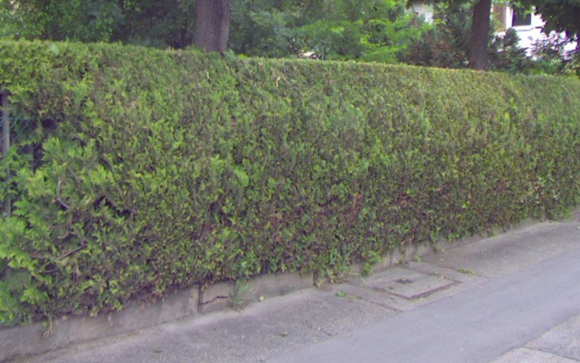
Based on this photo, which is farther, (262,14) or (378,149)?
(262,14)

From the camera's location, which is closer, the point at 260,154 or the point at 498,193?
the point at 260,154

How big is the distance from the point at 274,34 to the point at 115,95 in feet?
26.5

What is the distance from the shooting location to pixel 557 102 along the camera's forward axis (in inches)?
332

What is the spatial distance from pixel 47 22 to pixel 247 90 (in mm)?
8834

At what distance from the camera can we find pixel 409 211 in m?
6.37

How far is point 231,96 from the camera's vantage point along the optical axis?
4499mm

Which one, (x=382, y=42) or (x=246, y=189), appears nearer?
(x=246, y=189)

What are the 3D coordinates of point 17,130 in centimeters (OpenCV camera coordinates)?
(-139, -24, 354)

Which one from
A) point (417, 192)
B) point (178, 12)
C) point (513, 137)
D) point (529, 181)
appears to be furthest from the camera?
point (178, 12)

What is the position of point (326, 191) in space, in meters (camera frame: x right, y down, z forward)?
(0.24, 0.06, 5.30)

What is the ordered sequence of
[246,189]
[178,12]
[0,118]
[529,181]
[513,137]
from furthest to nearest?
1. [178,12]
2. [529,181]
3. [513,137]
4. [246,189]
5. [0,118]

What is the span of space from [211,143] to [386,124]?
1.89 m

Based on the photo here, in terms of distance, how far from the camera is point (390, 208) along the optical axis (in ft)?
20.0

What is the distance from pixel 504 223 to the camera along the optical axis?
804 centimetres

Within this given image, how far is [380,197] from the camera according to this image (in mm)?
5893

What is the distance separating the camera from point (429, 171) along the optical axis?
645 cm

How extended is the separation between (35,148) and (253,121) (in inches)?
57.7

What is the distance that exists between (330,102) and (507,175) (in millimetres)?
2973

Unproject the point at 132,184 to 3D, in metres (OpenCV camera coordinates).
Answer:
(-0.85, 0.02, 3.83)

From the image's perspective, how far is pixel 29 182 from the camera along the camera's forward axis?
3.43 meters

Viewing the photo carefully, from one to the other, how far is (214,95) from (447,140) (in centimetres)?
283

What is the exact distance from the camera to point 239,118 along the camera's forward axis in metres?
4.51
